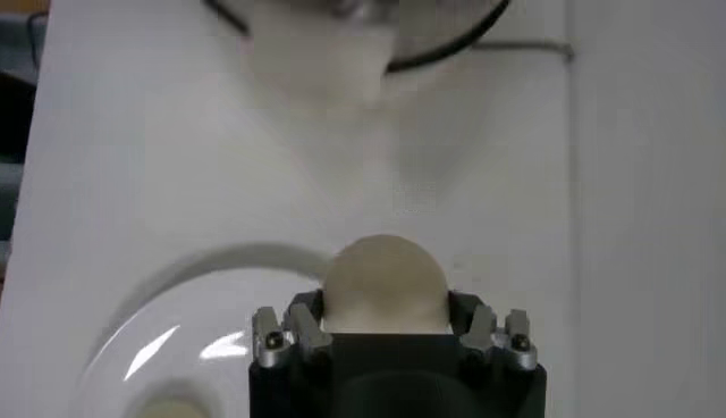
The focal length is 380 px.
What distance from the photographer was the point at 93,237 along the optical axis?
1.210ft

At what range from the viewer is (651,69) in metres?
0.369

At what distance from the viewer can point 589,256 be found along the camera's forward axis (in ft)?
1.438

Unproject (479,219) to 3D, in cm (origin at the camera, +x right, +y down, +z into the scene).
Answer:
(13.1, 0.7, 44.1)

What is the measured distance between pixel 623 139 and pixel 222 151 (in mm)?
428

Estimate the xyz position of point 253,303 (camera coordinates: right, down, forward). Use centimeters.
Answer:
(-11.2, 8.9, 37.0)

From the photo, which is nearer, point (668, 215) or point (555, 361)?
point (668, 215)

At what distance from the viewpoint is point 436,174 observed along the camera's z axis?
1.438 feet

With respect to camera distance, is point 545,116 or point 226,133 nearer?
point 226,133

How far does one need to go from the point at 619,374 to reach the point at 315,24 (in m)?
0.434

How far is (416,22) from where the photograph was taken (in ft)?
0.955

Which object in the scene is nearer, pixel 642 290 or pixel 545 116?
pixel 642 290

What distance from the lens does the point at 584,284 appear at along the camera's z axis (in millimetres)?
442

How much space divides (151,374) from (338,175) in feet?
0.876

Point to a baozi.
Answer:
[385,284]

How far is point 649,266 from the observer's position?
0.358 m

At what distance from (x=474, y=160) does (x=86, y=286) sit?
43.1 cm

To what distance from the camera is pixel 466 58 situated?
0.463m
